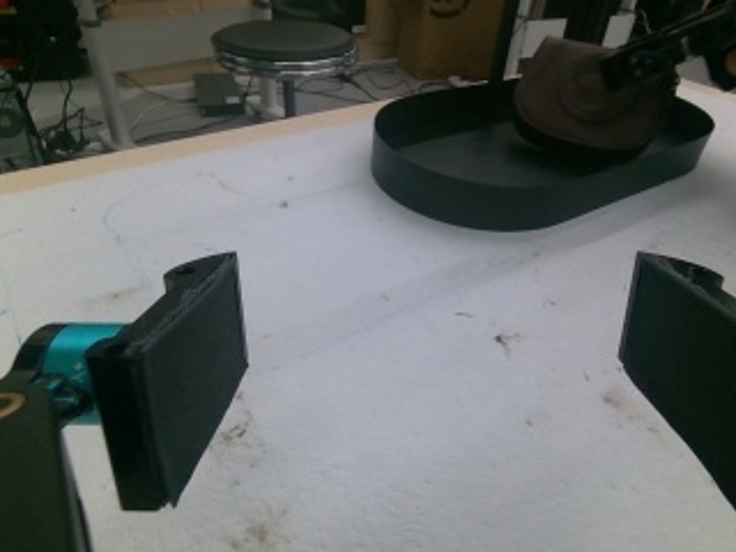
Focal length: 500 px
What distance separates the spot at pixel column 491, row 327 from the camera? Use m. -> 0.229 meters
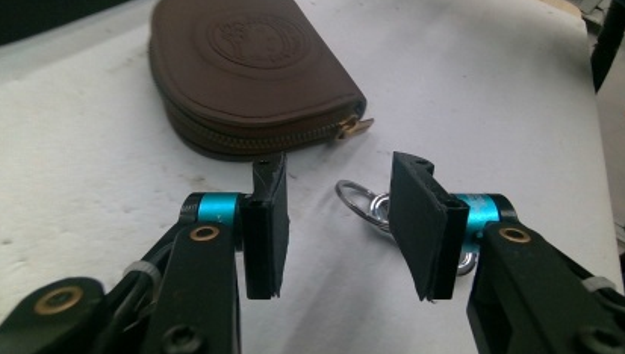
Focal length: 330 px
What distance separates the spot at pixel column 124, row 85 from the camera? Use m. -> 0.164 meters
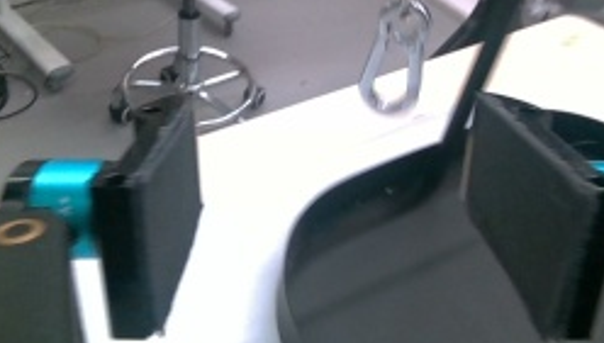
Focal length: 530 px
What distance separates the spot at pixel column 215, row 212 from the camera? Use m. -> 0.316 meters
